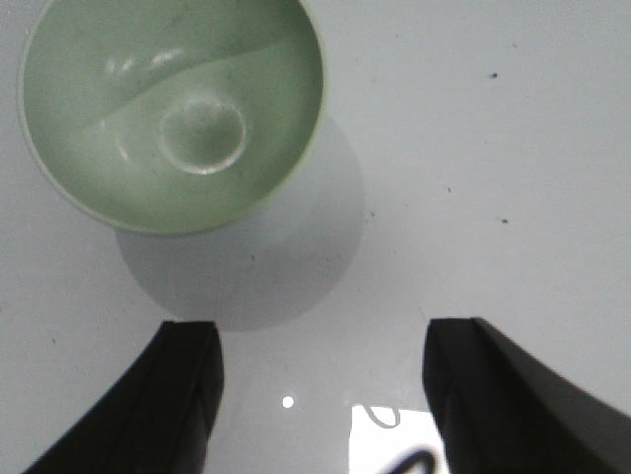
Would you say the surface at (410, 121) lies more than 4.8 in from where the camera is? yes
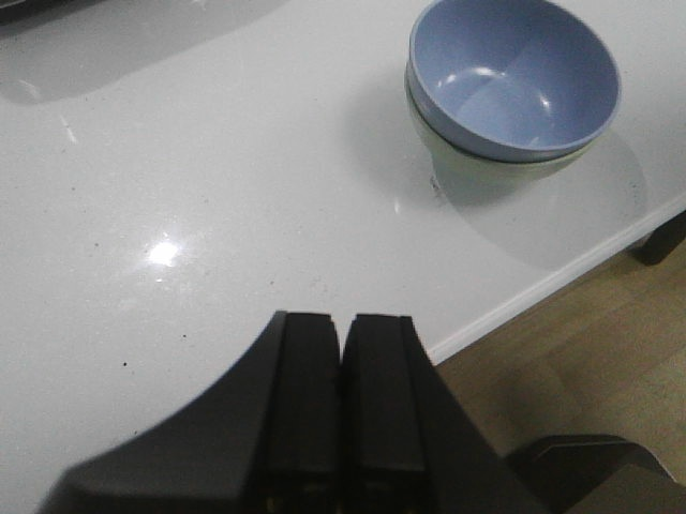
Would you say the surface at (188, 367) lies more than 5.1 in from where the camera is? yes
